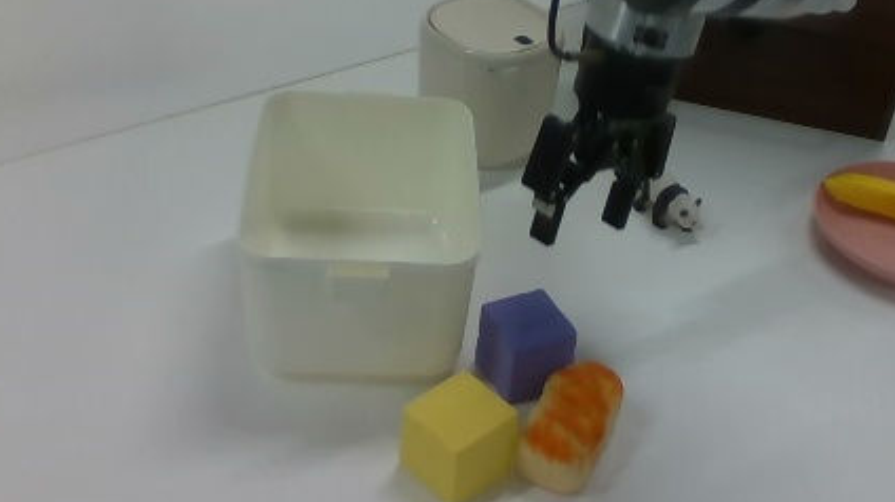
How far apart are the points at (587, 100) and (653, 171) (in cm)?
11.9
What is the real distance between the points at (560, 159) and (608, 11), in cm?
11.3
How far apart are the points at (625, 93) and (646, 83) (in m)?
0.017
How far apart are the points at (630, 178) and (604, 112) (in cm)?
9.9
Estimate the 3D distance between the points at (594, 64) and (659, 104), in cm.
5.7
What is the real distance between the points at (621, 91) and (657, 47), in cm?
4.3
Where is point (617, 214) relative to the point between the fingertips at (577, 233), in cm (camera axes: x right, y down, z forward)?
3.5, -1.4, 2.7
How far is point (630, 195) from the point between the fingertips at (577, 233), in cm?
5.5
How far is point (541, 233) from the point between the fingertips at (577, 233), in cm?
5.8
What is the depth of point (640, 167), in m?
1.018
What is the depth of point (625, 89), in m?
0.945
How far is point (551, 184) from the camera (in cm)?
94.9
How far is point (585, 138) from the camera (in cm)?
96.1
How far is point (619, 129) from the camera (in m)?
0.984
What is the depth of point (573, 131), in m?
0.939
